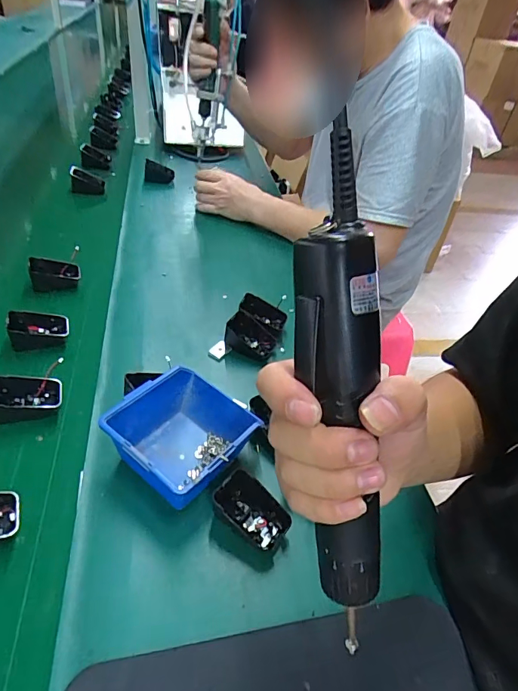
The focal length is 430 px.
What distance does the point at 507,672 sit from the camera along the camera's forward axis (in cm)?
29.8

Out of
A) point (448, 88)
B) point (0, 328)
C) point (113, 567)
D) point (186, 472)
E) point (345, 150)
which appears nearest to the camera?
point (345, 150)

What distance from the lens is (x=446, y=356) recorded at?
40.7 cm

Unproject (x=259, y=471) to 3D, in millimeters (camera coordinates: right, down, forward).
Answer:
(0, 134, 459)

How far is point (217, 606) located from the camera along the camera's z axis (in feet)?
1.14

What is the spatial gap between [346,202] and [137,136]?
1116mm

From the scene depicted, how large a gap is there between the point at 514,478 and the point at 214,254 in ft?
2.01

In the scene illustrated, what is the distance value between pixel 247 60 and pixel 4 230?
114.8 cm

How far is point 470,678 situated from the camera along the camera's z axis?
0.33 meters

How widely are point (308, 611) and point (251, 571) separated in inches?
2.19

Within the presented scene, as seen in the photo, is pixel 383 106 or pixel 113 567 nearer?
pixel 113 567

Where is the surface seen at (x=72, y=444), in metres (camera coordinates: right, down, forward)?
(-0.200, 0.105, 0.459)

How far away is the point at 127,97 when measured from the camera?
1.41 metres

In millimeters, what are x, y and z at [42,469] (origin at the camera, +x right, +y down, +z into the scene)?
(-214, 122, 424)

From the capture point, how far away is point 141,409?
17.11 inches

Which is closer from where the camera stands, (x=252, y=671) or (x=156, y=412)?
(x=252, y=671)

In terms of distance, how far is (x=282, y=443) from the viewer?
0.678 ft

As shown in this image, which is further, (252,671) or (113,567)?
(113,567)

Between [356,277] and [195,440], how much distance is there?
32.8 centimetres

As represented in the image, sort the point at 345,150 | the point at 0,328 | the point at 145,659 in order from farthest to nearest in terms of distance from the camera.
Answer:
the point at 0,328 > the point at 145,659 > the point at 345,150

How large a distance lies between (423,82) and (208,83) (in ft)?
1.37

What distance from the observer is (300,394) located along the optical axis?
0.617 ft

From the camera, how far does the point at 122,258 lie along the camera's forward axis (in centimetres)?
68.4
